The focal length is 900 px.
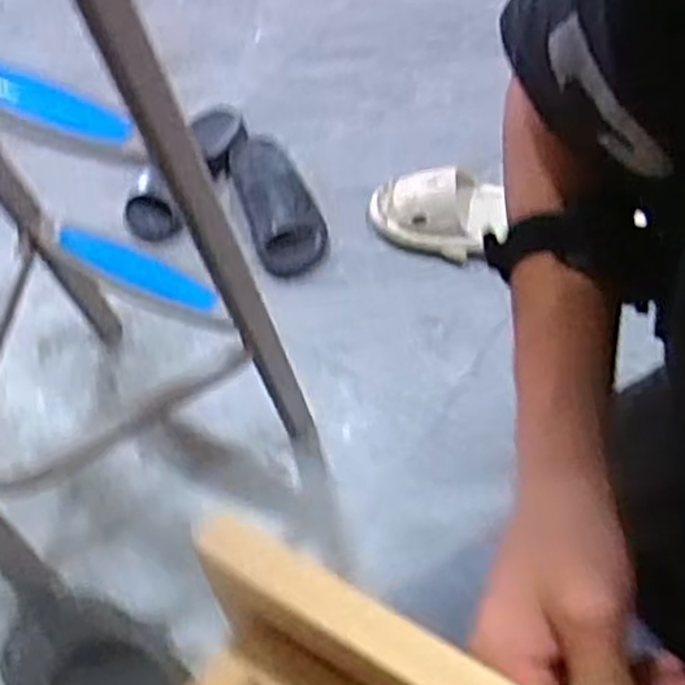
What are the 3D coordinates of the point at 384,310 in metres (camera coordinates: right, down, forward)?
(0.057, -0.045, 1.234)

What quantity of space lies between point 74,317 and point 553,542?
3.330 ft

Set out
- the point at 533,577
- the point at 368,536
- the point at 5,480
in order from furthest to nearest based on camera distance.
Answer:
the point at 368,536
the point at 5,480
the point at 533,577

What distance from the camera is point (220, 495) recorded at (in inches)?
44.36

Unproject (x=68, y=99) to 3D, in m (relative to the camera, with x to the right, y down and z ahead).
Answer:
(-0.229, -0.203, 0.754)

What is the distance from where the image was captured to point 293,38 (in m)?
1.55

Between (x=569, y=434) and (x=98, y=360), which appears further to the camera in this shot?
(x=98, y=360)

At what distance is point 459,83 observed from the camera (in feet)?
4.73

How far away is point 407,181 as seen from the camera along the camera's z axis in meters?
1.25

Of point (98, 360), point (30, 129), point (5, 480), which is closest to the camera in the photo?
point (30, 129)

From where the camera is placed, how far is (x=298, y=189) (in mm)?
1283

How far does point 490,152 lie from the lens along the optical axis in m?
1.34

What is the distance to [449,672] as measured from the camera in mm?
295

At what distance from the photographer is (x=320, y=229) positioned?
50.12 inches

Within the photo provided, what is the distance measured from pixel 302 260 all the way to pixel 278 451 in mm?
279

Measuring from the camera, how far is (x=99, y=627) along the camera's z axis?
3.254 ft

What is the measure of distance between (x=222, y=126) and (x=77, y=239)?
0.46m

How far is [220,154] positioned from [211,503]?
0.53 m

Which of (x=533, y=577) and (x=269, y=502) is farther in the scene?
(x=269, y=502)

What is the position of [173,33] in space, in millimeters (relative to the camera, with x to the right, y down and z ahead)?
(-294, -537, 1550)

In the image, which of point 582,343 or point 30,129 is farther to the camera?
point 30,129

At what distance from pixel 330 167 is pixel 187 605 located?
658 millimetres

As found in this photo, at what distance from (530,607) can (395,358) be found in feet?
2.80
